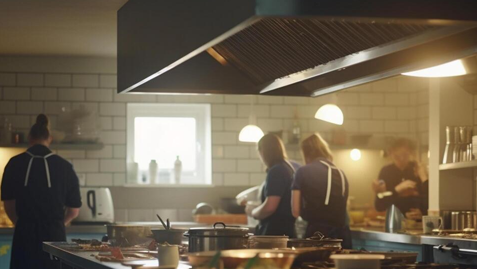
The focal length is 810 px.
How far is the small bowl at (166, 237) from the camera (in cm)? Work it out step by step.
Endpoints: (151, 235), (183, 237)
True span ≈ 15.5 cm
Apparent span = √((183 - 151)² + (237 - 235)²) = 32 px
Depth = focal length · true span / apparent span = 810 · 15.5 / 32 = 392.3 cm
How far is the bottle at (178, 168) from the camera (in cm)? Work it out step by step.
Endpoints: (179, 156), (176, 184)
True span ≈ 28.1 cm
Apparent span = √((179 - 176)² + (184 - 156)²) = 28 px
Depth = focal length · true span / apparent span = 810 · 28.1 / 28 = 812.9 cm
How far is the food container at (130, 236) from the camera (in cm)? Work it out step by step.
Endpoints: (105, 235), (151, 235)
True span ≈ 24.8 cm
Apparent span = 151 - 105 = 46 px
Depth = focal length · true span / apparent span = 810 · 24.8 / 46 = 436.7 cm
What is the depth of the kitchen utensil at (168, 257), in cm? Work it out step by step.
Endpoints: (168, 244), (168, 268)
True span ≈ 8.9 cm
Apparent span = 268 - 244 = 24 px
Depth = focal length · true span / apparent span = 810 · 8.9 / 24 = 300.4 cm
